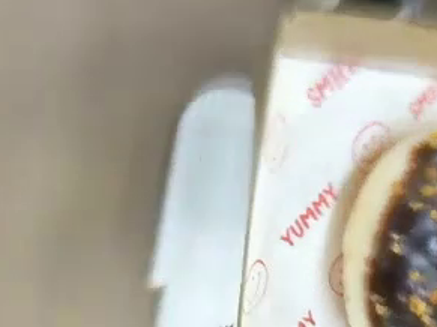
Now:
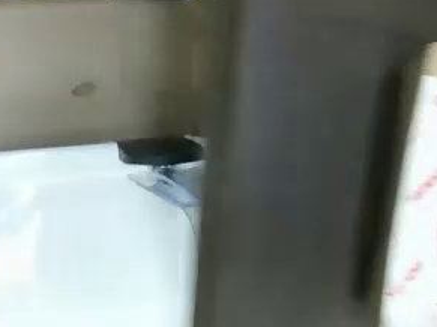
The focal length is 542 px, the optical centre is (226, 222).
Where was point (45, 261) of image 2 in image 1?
[234, 185]
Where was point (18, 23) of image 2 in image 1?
[256, 3]
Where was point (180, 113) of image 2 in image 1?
hidden
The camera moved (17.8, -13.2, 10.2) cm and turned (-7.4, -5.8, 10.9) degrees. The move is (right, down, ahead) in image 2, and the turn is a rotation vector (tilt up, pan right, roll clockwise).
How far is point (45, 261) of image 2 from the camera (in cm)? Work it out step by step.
Match in image 1: (234, 185)
Lens distortion: too large to triangulate
Depth ≈ 38.6 cm
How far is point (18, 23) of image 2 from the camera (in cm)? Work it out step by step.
Match in image 1: (256, 3)
Lens distortion: too large to triangulate
Depth ≈ 34.9 cm
